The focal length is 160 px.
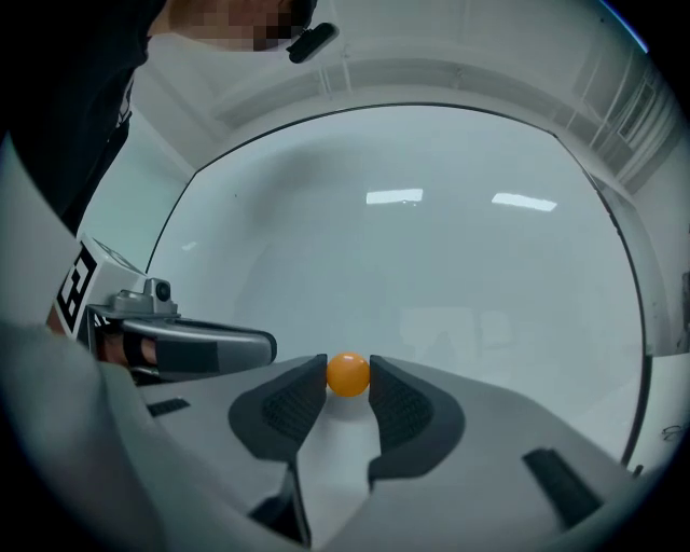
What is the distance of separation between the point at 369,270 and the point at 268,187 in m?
0.24

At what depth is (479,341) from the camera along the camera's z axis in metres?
0.13

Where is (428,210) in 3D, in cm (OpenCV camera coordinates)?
(9.6, -7.9, 17.6)

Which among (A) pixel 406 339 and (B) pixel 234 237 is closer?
(A) pixel 406 339

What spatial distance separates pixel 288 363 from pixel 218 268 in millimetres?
228

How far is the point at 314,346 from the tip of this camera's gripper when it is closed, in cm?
6.5

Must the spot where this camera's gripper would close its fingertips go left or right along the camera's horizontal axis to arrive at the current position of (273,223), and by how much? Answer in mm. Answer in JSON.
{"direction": "left", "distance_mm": 104}

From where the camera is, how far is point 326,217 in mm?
204

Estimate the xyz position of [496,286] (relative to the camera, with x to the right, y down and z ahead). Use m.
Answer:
(0.155, 0.010, 0.135)

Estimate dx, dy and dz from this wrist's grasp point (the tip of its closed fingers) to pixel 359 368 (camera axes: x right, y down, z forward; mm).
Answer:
(15, 12, 0)

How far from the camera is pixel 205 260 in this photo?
237 millimetres

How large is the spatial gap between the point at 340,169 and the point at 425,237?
16.8cm

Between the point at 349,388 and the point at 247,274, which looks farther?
the point at 247,274

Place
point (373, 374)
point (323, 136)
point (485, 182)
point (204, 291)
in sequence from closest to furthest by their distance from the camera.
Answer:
point (373, 374) < point (485, 182) < point (204, 291) < point (323, 136)

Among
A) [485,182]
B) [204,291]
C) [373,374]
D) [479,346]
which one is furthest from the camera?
[204,291]

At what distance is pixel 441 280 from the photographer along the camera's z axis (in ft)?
0.50

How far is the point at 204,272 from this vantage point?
0.752ft

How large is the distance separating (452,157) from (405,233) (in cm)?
16.5

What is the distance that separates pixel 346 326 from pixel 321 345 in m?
0.03

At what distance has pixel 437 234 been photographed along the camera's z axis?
0.17 meters

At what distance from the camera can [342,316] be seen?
16.3cm

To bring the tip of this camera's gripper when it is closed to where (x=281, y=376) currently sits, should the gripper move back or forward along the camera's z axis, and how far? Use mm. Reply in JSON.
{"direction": "back", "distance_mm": 34}

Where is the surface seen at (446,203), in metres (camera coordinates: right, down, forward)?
(0.122, -0.091, 0.174)

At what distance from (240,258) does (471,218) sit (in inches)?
12.41

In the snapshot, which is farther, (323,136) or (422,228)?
(323,136)

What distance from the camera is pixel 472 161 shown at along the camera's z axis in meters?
0.18

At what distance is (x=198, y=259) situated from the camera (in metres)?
0.24
